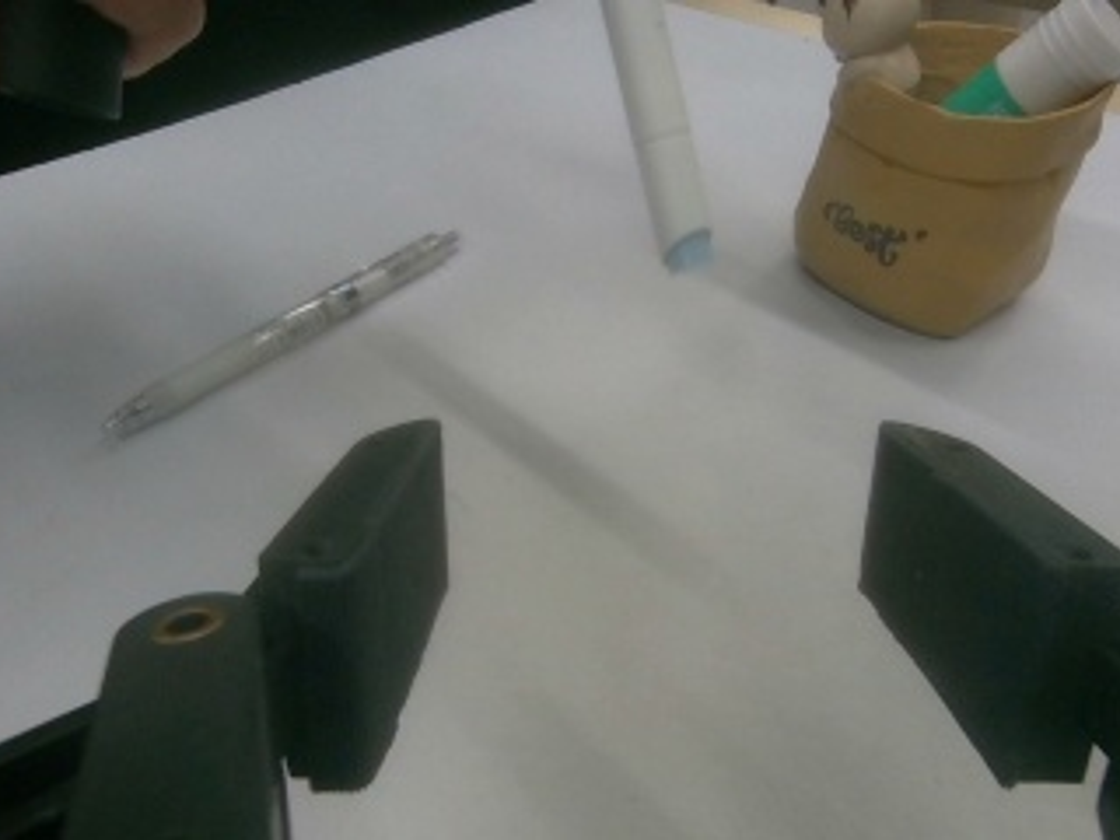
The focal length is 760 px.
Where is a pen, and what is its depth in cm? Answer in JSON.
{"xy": [285, 330], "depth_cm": 27.3}
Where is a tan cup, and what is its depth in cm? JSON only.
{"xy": [936, 187], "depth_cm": 22.4}
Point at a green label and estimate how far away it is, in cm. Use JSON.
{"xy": [981, 99], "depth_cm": 22.3}
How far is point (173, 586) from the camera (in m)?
0.20
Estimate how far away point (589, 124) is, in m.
0.40
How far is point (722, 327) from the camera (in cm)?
27.1
